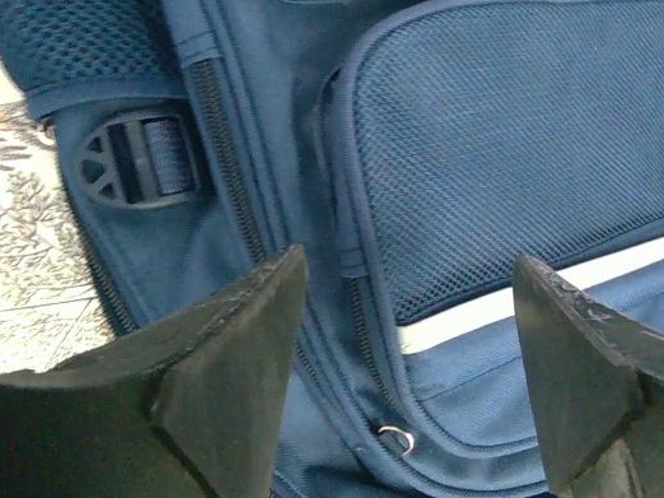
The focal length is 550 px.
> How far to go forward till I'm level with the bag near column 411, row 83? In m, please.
0.060 m
